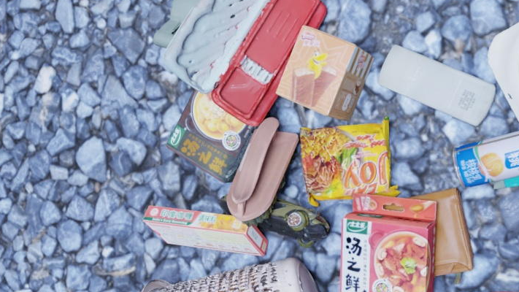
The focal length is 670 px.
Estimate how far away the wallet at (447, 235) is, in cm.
86.2
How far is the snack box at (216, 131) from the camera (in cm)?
94.3
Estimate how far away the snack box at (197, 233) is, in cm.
92.2
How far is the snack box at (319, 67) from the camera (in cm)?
86.8
